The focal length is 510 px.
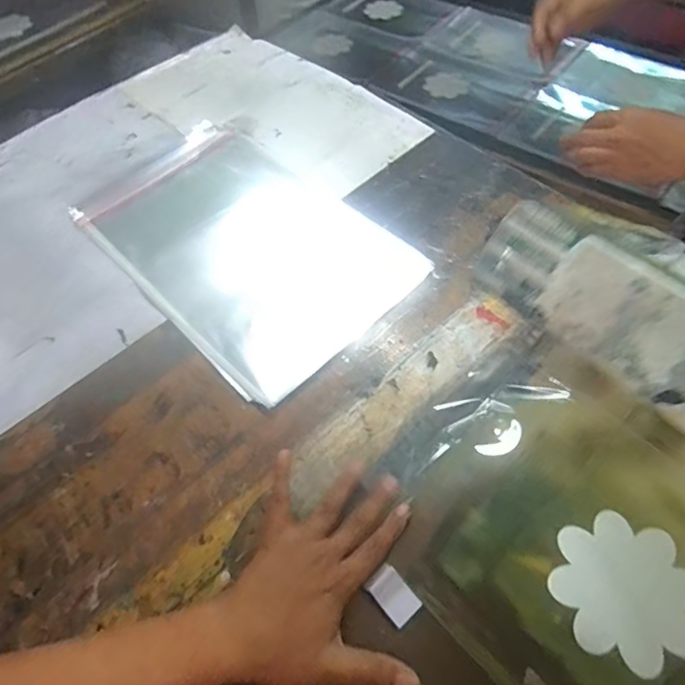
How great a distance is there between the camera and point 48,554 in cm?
45.6

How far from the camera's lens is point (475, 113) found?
1318 millimetres

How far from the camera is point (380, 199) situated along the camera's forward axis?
671 millimetres

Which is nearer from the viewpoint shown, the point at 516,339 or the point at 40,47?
the point at 516,339

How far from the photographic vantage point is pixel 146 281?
61.4 cm

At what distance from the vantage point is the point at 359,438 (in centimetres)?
49.3

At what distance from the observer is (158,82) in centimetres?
84.4

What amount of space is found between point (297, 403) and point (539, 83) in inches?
49.00

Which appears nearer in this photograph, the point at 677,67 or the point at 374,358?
the point at 374,358

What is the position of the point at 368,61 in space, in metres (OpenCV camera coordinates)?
(0.073, -0.797, 1.451)

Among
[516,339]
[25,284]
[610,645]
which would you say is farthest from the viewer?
[25,284]

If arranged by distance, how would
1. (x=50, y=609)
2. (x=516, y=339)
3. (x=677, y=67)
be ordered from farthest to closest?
(x=677, y=67) > (x=516, y=339) > (x=50, y=609)

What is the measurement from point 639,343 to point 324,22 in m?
1.73

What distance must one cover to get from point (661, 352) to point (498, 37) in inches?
63.53

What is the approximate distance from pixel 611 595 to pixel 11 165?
916mm

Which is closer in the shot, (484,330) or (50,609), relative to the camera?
(50,609)

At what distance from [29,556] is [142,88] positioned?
716 mm

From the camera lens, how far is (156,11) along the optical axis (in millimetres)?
1342

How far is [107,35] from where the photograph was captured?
1291 millimetres

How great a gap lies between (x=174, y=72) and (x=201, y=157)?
0.821 ft

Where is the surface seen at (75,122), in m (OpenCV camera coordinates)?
(-0.422, -0.347, 0.805)

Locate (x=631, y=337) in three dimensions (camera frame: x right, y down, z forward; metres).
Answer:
(0.095, -0.002, 0.168)

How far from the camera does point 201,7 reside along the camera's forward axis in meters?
1.41
